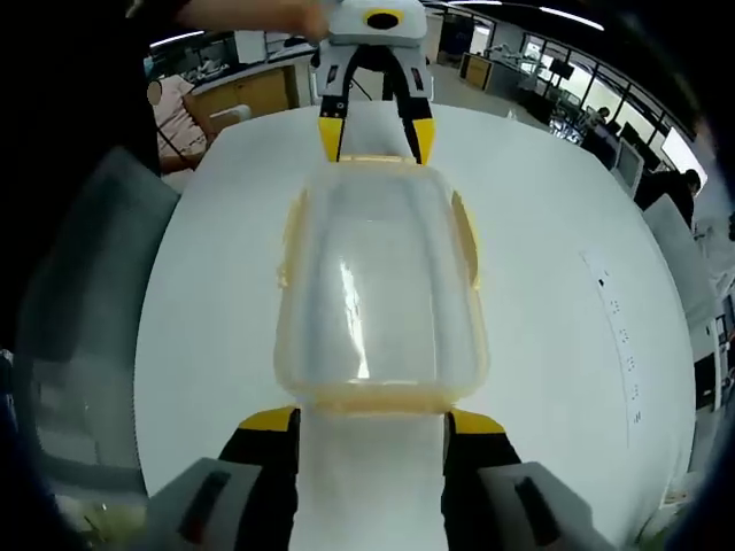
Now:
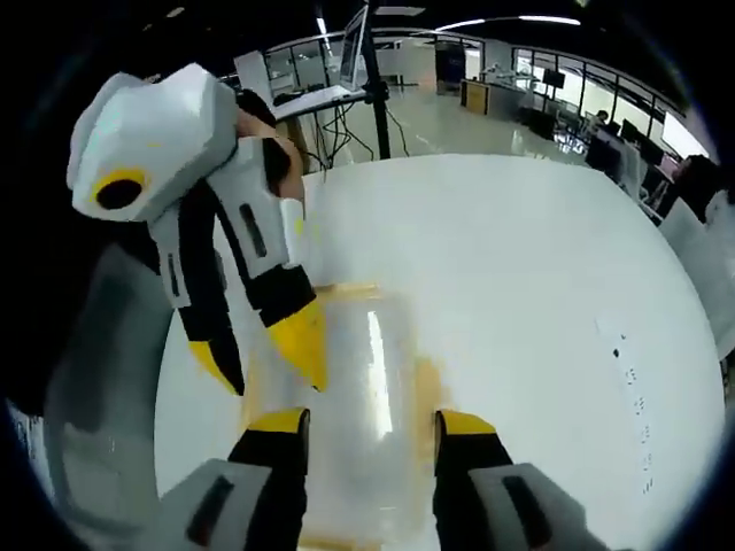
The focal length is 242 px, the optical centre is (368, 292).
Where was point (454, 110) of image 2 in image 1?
[451, 80]
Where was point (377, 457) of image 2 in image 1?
[406, 333]
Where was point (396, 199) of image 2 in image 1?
hidden
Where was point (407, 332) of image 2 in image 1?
[426, 223]
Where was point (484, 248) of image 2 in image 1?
[487, 176]
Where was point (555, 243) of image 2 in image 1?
[547, 189]
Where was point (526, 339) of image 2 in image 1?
[528, 248]
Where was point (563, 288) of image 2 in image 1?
[555, 221]
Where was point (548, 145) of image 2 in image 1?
[542, 128]
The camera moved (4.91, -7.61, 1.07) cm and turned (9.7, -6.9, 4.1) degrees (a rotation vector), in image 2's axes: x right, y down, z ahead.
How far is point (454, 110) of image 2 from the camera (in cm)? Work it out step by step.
Same point in image 1: (451, 80)
Lens distortion: too large to triangulate
Depth ~ 346.1 cm
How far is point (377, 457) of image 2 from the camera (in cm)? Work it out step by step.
Same point in image 1: (406, 333)
Lens distortion: too large to triangulate
Depth ~ 16.7 cm
